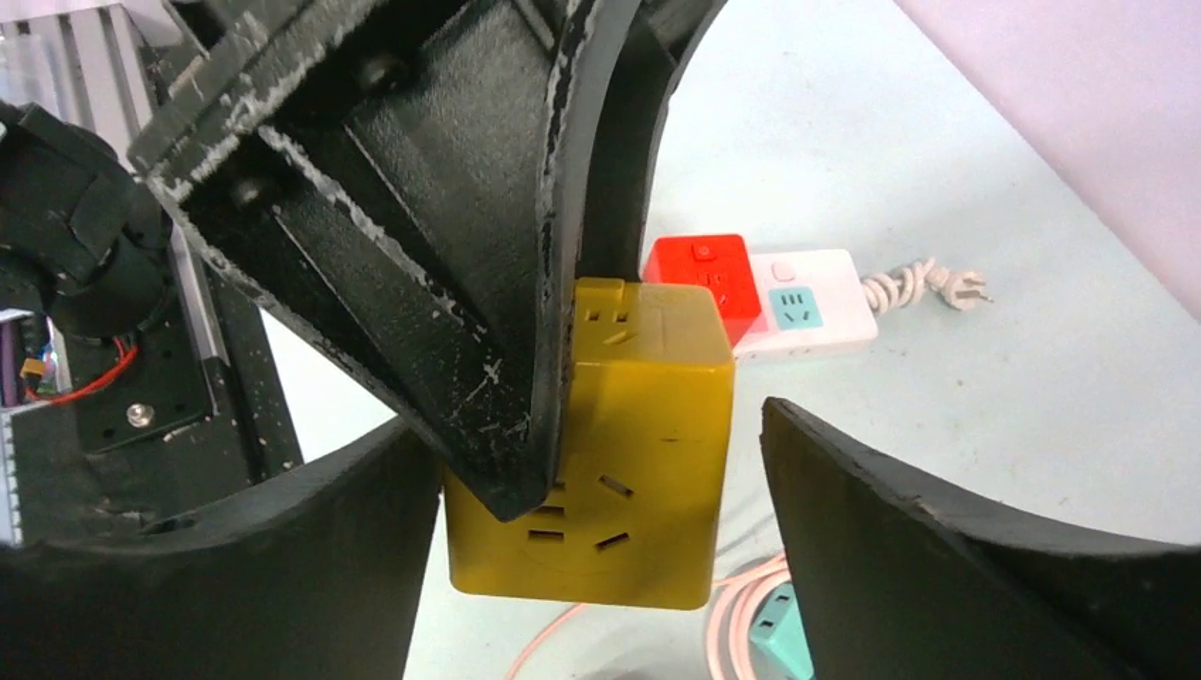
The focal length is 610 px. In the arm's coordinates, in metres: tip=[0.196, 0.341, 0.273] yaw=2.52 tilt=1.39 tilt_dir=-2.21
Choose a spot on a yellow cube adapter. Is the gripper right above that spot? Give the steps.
Yellow cube adapter: at (615, 544)
Going straight down, the gripper lands at: (603, 412)
Offset right in the picture ≈ 0.002 m
Offset up in the picture ≈ -0.033 m
Picture right, in the arm's axes = (cos(yaw), sin(yaw)) = (cos(2.52), sin(2.52)) = (-0.813, 0.582)
Picture up, in the arm's axes = (-sin(yaw), cos(yaw)) = (-0.582, -0.813)
Move = offset right * picture right + offset up * picture up = 0.002 * (-0.813, 0.582) + (-0.033) * (-0.582, -0.813) = (0.018, 0.028) m
New position = tip + move = (0.196, 0.341) + (0.018, 0.028) = (0.214, 0.369) m
Distance to move = sqrt(0.018^2 + 0.028^2) = 0.033 m
Lined up (within 0.02 m)? 0.033 >= 0.02, so no
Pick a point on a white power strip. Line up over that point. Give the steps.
White power strip: at (815, 322)
Going straight down, the gripper lands at: (603, 412)
Offset right in the picture ≈ 0.174 m
Offset up in the picture ≈ 0.167 m
Picture right, in the arm's axes = (cos(yaw), sin(yaw)) = (cos(2.52), sin(2.52)) = (-0.813, 0.582)
Picture up, in the arm's axes = (-sin(yaw), cos(yaw)) = (-0.582, -0.813)
Move = offset right * picture right + offset up * picture up = 0.174 * (-0.813, 0.582) + 0.167 * (-0.582, -0.813) = (-0.239, -0.035) m
New position = tip + move = (0.196, 0.341) + (-0.239, -0.035) = (-0.043, 0.306) m
Distance to move = sqrt((-0.239)^2 + (-0.035)^2) = 0.242 m
Lined up already (within 0.02 m)? 0.242 >= 0.02, so no
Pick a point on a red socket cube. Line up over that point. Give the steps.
Red socket cube: at (694, 261)
Going straight down, the gripper lands at: (603, 412)
Offset right in the picture ≈ 0.073 m
Offset up in the picture ≈ 0.168 m
Picture right, in the arm's axes = (cos(yaw), sin(yaw)) = (cos(2.52), sin(2.52)) = (-0.813, 0.582)
Picture up, in the arm's axes = (-sin(yaw), cos(yaw)) = (-0.582, -0.813)
Move = offset right * picture right + offset up * picture up = 0.073 * (-0.813, 0.582) + 0.168 * (-0.582, -0.813) = (-0.157, -0.094) m
New position = tip + move = (0.196, 0.341) + (-0.157, -0.094) = (0.039, 0.247) m
Distance to move = sqrt((-0.157)^2 + (-0.094)^2) = 0.183 m
Lined up already (within 0.02 m)? 0.183 >= 0.02, so no
